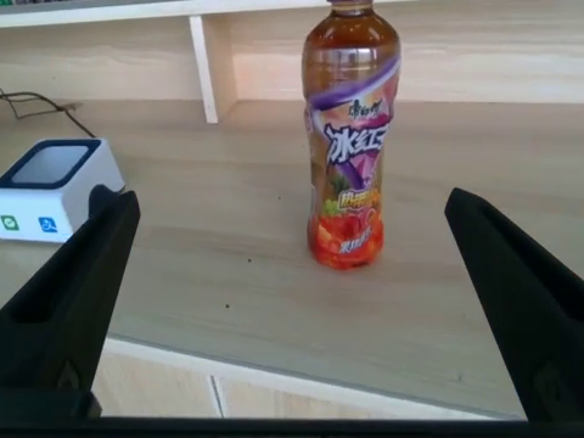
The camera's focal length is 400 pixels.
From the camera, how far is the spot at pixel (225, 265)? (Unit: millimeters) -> ~352 millimeters
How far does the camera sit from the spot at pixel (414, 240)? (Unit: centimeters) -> ~36.9 centimeters
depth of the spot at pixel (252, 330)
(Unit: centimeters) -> ~29.2 centimeters
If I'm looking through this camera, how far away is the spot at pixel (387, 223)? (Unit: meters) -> ~0.392 meters
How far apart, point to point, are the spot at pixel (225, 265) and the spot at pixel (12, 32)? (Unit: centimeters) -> ~71.9 centimeters
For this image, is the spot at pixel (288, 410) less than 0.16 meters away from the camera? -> no
